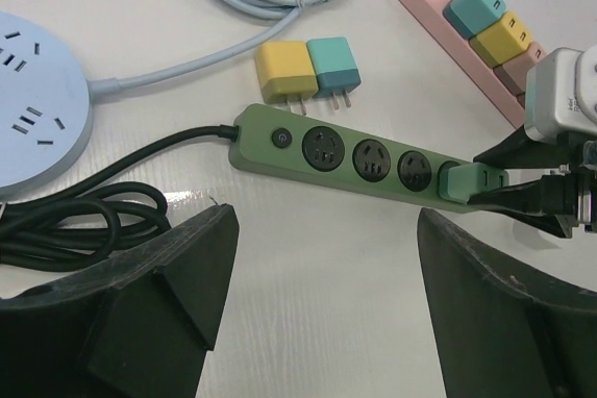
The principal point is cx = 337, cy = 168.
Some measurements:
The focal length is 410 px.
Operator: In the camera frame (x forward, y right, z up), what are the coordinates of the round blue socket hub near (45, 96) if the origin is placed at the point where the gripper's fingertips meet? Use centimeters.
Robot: 9.1, -17.0, 5.9
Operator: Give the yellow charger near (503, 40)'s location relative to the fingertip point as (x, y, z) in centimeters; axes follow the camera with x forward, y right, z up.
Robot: 25.7, 17.1, 14.5
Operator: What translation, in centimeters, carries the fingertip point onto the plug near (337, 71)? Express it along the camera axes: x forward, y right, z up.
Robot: 19.5, 0.4, 9.8
